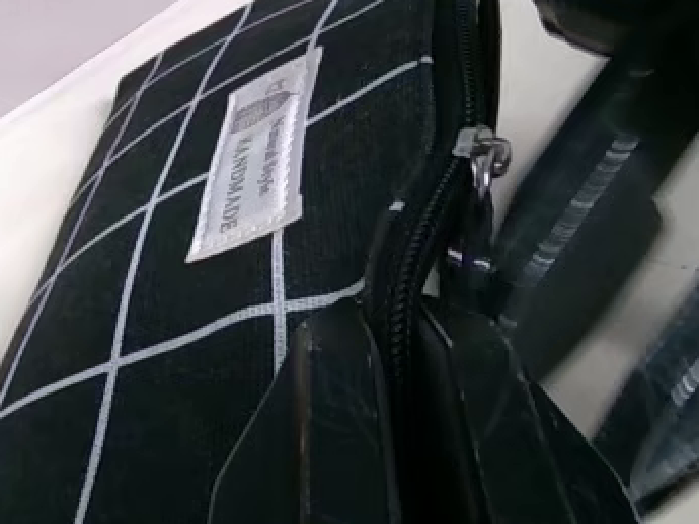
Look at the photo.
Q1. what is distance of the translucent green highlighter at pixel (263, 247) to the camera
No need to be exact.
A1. I don't see a translucent green highlighter.

